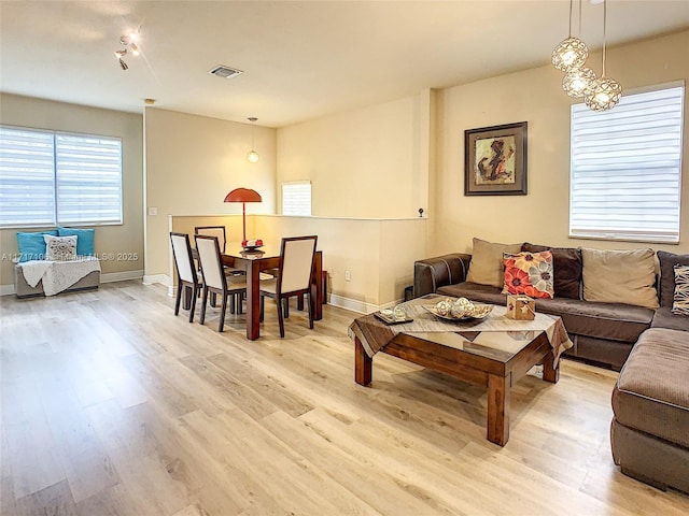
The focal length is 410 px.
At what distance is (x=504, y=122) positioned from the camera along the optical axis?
442 centimetres

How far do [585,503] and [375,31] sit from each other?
3409 millimetres

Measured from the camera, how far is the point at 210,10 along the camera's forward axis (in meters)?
2.99

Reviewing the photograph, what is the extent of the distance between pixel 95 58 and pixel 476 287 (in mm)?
4370

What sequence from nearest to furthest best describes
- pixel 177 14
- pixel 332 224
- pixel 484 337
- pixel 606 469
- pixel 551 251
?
pixel 606 469
pixel 484 337
pixel 177 14
pixel 551 251
pixel 332 224

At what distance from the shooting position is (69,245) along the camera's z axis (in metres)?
5.78

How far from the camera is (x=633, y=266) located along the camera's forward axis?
3342 millimetres

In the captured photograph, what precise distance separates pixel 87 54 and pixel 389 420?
424 cm

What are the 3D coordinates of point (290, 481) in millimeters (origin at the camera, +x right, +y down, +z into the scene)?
(-248, 1018, 1852)

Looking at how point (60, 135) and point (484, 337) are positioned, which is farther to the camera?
point (60, 135)

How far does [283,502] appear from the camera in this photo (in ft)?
5.63

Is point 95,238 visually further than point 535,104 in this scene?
Yes

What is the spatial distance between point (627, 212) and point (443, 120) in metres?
2.26

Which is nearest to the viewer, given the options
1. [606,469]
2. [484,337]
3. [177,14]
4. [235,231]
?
[606,469]

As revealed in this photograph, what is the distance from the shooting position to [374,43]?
3.58 metres

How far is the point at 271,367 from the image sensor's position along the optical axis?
3145 millimetres

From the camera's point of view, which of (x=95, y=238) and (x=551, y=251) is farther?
(x=95, y=238)

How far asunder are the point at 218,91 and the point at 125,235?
10.0 feet

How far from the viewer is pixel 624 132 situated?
3.69m

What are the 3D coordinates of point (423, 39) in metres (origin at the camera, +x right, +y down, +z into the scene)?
(0.68, -1.88, 3.48)

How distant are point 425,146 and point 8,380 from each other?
458 cm

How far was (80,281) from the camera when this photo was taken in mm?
5781

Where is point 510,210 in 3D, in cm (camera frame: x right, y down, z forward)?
(183, -53, 446)
